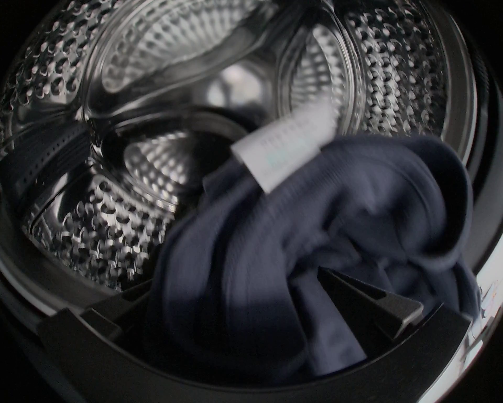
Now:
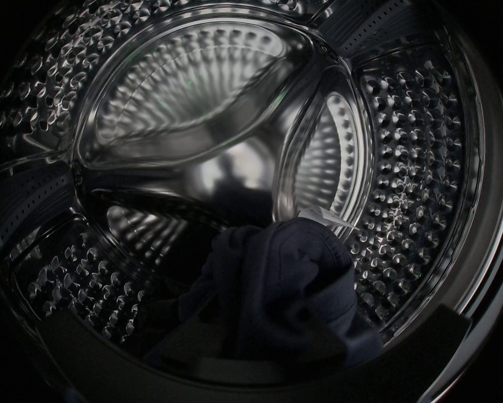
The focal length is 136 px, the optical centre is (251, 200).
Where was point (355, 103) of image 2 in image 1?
[340, 34]
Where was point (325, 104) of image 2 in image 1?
[307, 35]
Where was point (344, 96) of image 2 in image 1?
[325, 29]
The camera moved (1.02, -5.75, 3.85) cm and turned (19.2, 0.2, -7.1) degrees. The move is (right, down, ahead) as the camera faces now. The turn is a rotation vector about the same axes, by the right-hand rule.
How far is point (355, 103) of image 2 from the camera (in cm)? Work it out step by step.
Same point in image 1: (340, 34)
Lens distortion: too large to triangulate
Estimated depth ≈ 16.5 cm
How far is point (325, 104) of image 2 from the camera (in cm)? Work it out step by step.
Same point in image 1: (307, 35)
Lens distortion: too large to triangulate
Estimated depth ≈ 15.8 cm
